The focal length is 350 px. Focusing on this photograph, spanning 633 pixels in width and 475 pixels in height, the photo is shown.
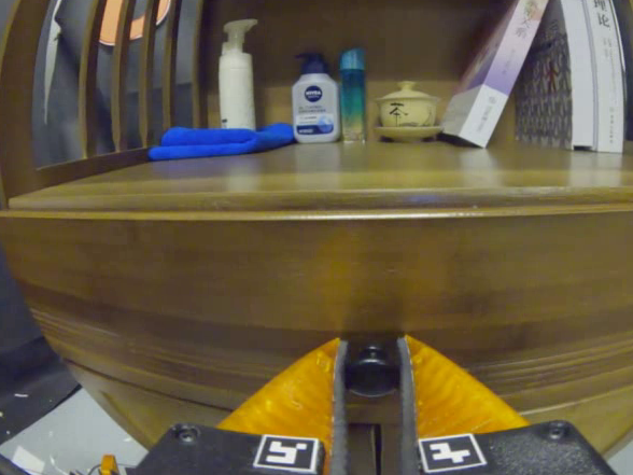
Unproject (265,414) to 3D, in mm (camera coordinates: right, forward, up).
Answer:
(-19, 100, -65)

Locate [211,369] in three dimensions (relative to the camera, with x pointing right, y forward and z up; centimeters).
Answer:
(-6.1, 17.9, -8.4)

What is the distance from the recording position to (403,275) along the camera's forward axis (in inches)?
5.39

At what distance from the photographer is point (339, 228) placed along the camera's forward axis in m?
0.135

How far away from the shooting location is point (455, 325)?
14.0 cm

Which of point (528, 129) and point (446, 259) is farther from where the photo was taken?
point (528, 129)

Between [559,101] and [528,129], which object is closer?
[559,101]

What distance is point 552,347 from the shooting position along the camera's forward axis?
136mm

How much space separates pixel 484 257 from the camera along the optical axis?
0.128 meters

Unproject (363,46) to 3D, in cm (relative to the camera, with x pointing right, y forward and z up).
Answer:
(5.4, 41.3, 29.7)

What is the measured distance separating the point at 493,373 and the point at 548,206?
0.314 ft

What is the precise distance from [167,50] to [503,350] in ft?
1.612

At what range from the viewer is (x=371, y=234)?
0.134 metres

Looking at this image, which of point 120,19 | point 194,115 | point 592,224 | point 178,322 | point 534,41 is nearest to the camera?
point 592,224

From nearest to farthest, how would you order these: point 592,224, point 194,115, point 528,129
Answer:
point 592,224
point 528,129
point 194,115

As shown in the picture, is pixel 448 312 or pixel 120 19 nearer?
pixel 448 312

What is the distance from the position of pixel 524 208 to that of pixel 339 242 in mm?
77

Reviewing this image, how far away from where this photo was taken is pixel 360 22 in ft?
1.304

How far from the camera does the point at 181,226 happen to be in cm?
15.1

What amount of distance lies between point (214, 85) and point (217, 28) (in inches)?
4.20

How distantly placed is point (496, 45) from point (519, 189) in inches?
10.08

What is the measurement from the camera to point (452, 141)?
35.1 centimetres

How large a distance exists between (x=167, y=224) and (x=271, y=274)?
55 mm
